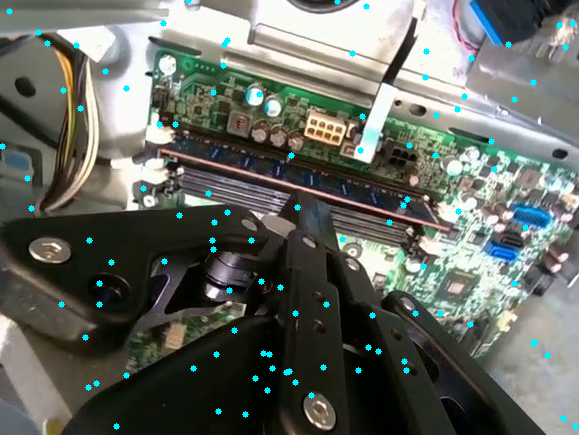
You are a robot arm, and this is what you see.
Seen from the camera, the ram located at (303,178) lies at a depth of 19 centimeters.
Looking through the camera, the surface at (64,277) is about 7 centimeters away.
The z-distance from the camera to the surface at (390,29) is 20 centimeters.
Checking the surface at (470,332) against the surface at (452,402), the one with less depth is the surface at (452,402).
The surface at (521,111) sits 15 centimeters from the camera.
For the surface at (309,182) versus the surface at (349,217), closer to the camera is the surface at (309,182).
